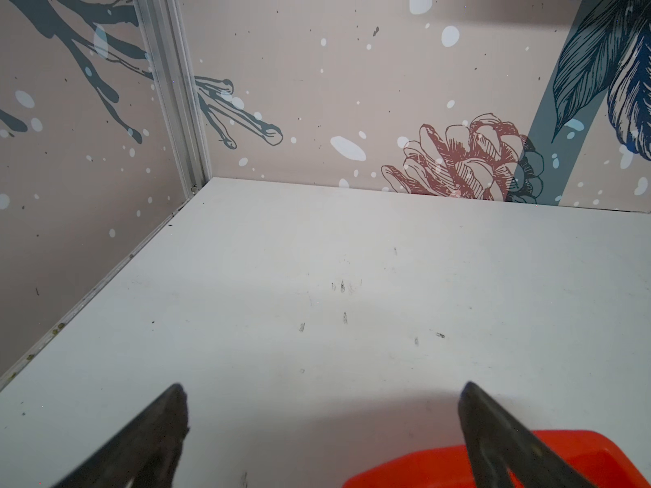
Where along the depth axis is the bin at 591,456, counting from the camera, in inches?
5.0 inches
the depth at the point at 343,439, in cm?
17.9 centimeters
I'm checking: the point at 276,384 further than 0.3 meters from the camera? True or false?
False
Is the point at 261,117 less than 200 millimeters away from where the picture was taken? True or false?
False
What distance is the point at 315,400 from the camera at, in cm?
19.6 centimeters
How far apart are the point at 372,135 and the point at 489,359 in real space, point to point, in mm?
343 millimeters
